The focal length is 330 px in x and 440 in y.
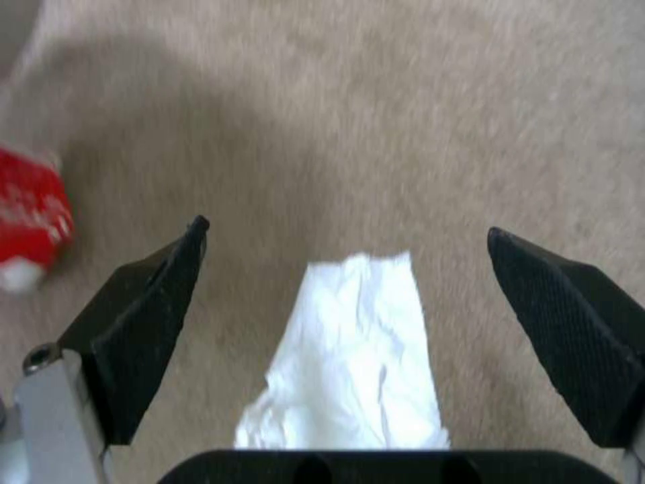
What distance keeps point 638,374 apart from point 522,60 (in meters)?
0.294

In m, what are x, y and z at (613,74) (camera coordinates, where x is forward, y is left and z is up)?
(0.282, -0.255, 0.112)

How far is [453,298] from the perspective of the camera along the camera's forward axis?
7.78 inches

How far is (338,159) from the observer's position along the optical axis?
24.6 cm

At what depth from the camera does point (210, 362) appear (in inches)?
7.28

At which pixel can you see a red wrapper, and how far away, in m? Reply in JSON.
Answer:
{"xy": [30, 218], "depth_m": 0.216}

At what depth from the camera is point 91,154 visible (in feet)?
0.842

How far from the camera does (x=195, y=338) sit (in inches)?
7.53

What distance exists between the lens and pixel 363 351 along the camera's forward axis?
0.597 ft

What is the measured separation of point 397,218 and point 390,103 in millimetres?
89

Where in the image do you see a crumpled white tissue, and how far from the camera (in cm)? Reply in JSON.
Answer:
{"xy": [349, 363], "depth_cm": 17.9}

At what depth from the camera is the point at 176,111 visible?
27.3cm

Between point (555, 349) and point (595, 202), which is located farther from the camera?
point (595, 202)

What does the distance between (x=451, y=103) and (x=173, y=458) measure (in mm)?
270

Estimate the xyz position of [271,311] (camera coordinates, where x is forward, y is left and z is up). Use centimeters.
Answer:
(19.7, 3.1, -3.1)

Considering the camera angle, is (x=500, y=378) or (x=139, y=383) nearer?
(x=139, y=383)

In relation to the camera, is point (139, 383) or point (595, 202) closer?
point (139, 383)

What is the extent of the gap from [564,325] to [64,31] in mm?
444

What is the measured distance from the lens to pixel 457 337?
18.8cm
